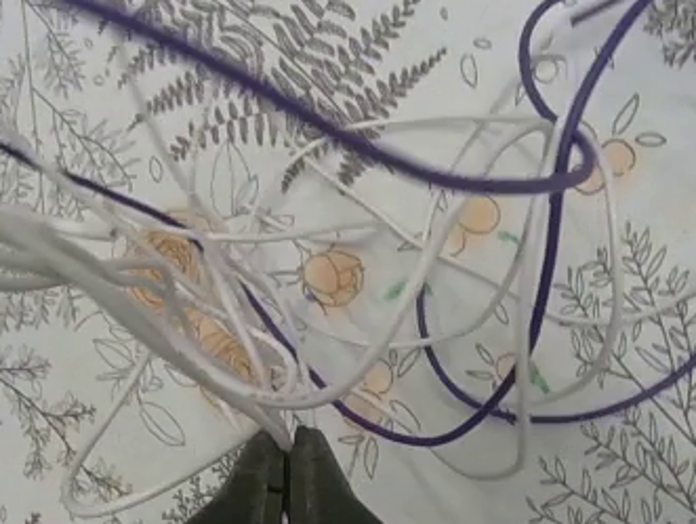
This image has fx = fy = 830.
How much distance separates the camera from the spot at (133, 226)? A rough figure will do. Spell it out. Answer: Two hundred sixty-eight millimetres.
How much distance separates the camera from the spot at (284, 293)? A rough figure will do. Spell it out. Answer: Two hundred forty-two millimetres.
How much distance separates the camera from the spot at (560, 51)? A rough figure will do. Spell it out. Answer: Two hundred twenty-eight millimetres.
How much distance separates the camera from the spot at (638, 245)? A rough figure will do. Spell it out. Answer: Two hundred seven millimetres.
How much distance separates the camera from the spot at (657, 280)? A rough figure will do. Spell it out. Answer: Two hundred three millimetres.
